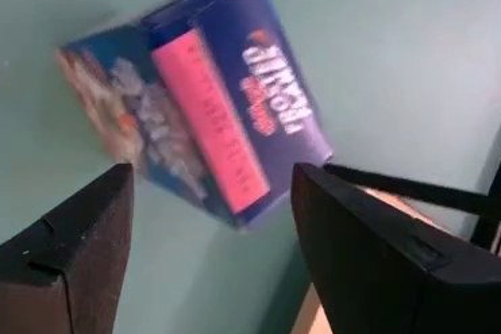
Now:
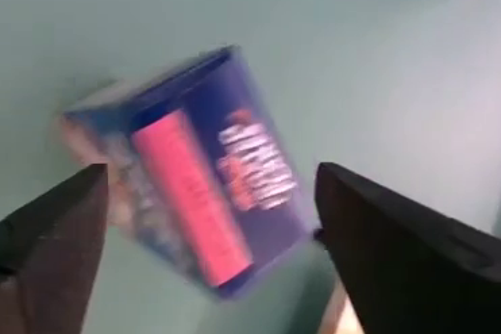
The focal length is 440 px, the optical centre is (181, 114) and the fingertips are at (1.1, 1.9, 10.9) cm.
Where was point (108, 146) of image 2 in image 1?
[116, 76]
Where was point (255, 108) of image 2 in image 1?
[276, 28]
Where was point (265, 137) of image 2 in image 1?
[284, 60]
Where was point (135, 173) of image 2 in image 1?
[145, 103]
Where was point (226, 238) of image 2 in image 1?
[244, 165]
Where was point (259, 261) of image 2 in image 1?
[277, 189]
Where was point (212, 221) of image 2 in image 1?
[230, 148]
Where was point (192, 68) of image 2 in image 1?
out of view
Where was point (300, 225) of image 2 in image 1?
[319, 152]
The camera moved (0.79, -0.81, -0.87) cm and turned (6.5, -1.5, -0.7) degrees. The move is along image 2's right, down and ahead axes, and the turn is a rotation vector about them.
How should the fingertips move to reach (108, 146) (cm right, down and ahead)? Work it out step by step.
Same point in image 1: (116, 76)
Lens distortion: small
Without the rotation = (116, 76) rotated by (-6.5, 1.5, 0.7) degrees = (128, 125)
Shift in y = 125 - 146 = -21 px
Pixels from centre = 125 - 114 = 11 px
Depth = (focal length · move down - pixels from centre · move ahead) / shift = (440 · (-0.81) - 11 · (-0.87)) / (-21) = (-356.4 - (-9.57)) / (-21) = -346.83 / (-21) = 16.5 cm
Right of the camera = (x - centre x) · depth / focal length = (108 - 181) · 16.5 / 440 = -2.7 cm
Down from the camera = (y - centre y) · depth / focal length = (146 - 114) · 16.5 / 440 = 1.2 cm
From the fingertips = (right, down, depth) - fingertips = (-2.7, 1.2, 16.5) - (1.1, 1.9, 10.9) = (-3.8, -0.7, 5.6) cm
Would closing now pinch that exact spot? no
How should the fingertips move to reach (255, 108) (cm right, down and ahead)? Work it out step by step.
Same point in image 1: (276, 28)
Lens distortion: small
Without the rotation = (276, 28) rotated by (-6.5, 1.5, 0.7) degrees = (287, 80)
Shift in x = 287 - 255 = 32 px
Pixels from centre = 287 - 181 = 106 px
Depth = (focal length · move right - pixels from centre · move ahead) / shift = (440 · 0.79 - 106 · (-0.87)) / 32 = (347.6 - (-92.22)) / 32 = 439.82 / 32 = 13.7 cm
Right of the camera = (x - centre x) · depth / focal length = (255 - 181) · 13.7 / 440 = 2.3 cm
Down from the camera = (y - centre y) · depth / focal length = (108 - 114) · 13.7 / 440 = -0.2 cm
From the fingertips = (right, down, depth) - fingertips = (2.3, -0.2, 13.7) - (1.1, 1.9, 10.9) = (1.2, -2.1, 2.8) cm
Would closing now pinch that exact spot? no
